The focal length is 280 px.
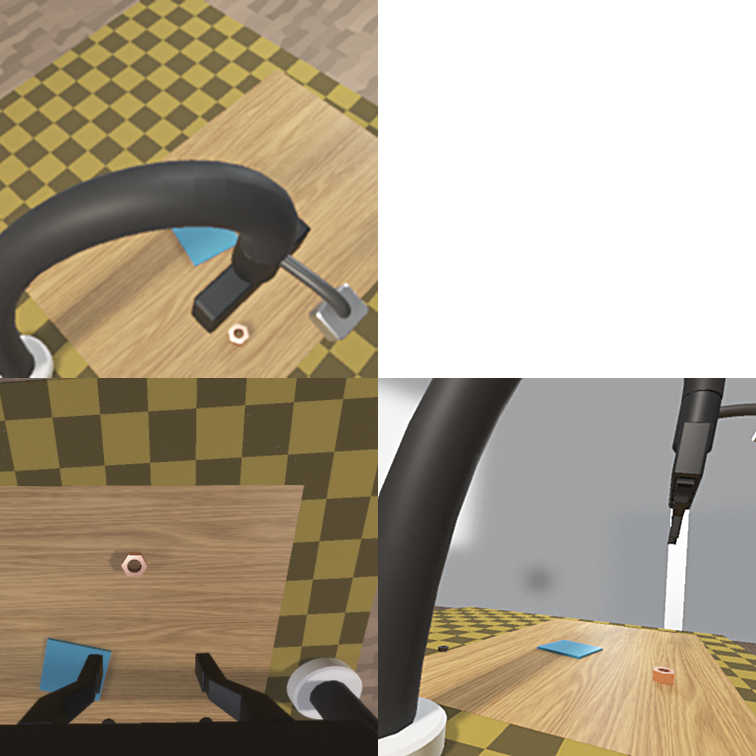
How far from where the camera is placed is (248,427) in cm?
29.7

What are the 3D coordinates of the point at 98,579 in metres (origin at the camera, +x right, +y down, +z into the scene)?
(-0.110, 0.016, 0.321)

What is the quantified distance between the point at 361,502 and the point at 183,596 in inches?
8.73

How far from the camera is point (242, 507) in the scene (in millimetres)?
324

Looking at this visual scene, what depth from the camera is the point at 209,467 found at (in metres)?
0.303

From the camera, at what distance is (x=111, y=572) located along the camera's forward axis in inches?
12.65

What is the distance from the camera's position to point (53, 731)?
0.083 metres

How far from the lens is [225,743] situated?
0.088 metres

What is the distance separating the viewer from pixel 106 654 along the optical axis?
352mm

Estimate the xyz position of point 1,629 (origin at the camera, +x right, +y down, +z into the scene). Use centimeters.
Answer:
(-24.0, 8.0, 31.9)

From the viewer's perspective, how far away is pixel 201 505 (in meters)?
0.315

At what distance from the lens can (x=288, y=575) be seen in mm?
364

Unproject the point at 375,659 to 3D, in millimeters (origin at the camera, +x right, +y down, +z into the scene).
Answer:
(729, 374, 1285)

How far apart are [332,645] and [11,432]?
1.515 ft

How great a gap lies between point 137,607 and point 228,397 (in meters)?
0.246
